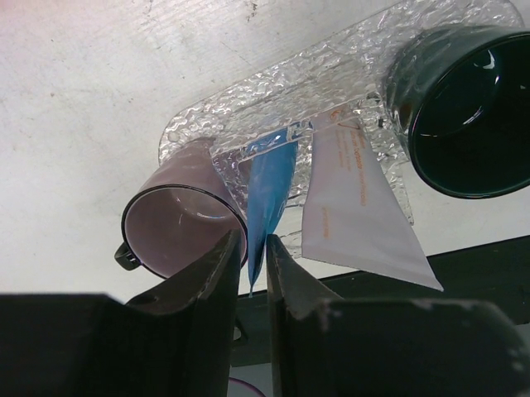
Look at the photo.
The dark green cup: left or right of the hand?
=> right
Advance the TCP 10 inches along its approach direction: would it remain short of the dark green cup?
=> no
